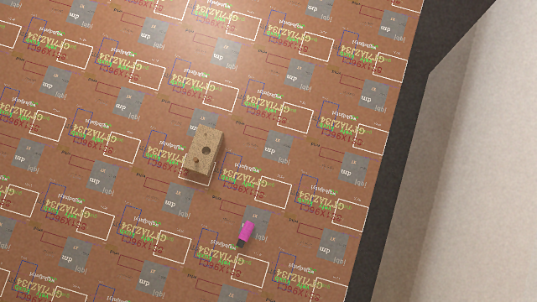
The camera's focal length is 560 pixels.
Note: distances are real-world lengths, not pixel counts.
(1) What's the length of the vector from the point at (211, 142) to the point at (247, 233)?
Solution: 19 centimeters
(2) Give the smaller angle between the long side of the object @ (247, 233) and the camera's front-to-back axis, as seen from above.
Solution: 25°
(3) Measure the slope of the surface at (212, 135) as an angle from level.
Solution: 0°
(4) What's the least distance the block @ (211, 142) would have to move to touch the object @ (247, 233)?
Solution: 11 centimeters
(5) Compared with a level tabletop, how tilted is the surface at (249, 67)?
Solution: 0°
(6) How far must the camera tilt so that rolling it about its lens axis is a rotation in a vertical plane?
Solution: 80°
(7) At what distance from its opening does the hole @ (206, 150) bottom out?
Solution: 1 centimeter
